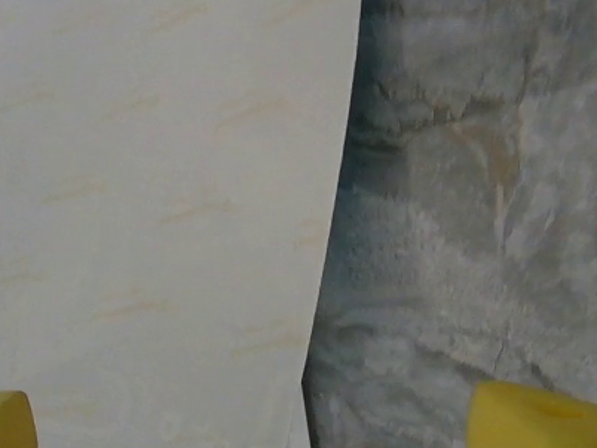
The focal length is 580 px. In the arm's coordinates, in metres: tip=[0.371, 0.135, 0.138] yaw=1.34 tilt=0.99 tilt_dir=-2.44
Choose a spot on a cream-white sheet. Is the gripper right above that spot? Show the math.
Cream-white sheet: at (52, 186)
Spot straight below the gripper: (568, 329)
Error right in the image ~ -0.172 m
Error up in the image ~ 0.053 m
Image right, in the arm's axes = (cos(yaw), sin(yaw)) = (cos(1.34), sin(1.34)) = (0.229, 0.973)
Image up, in the arm's axes = (-sin(yaw), cos(yaw)) = (-0.973, 0.229)
Move = error right * image right + error up * image up = -0.172 * (0.229, 0.973) + 0.053 * (-0.973, 0.229) = (-0.091, -0.155) m
Goal = tip + move = (0.371, 0.135) + (-0.091, -0.155) = (0.280, -0.020) m
Length of the move = sqrt((-0.091)**2 + (-0.155)**2) = 0.180 m
Lined up (within 0.02 m)? 0.180 >= 0.02, so no
